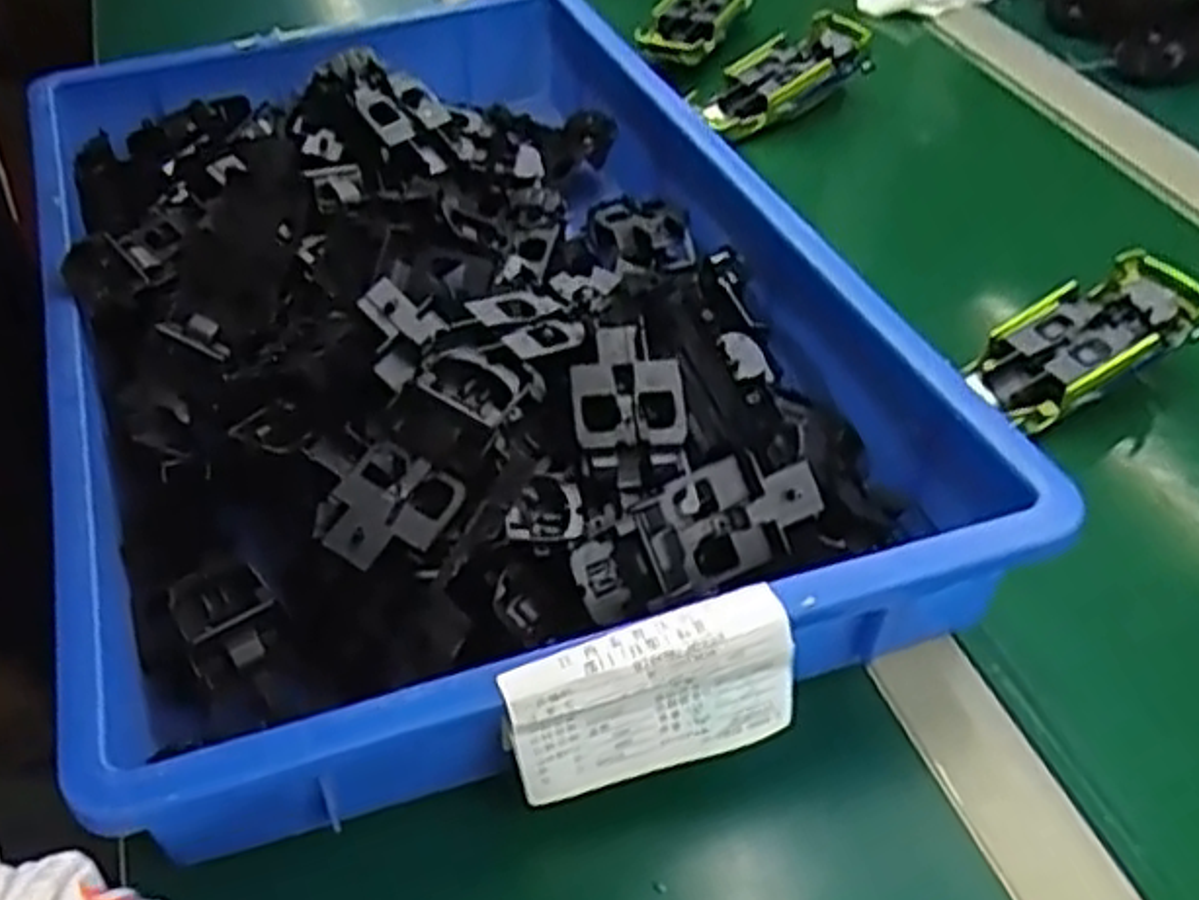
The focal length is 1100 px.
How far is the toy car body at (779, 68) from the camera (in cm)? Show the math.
Opposite edges: (708, 125), (866, 25)
Physical size ~ 13.3 cm
Apparent size = sqrt((866 - 708)**2 + (125 - 25)**2) = 187 px
Distance = focal length * physical size / apparent size = 1100 * 13.3 / 187 = 78.2 cm
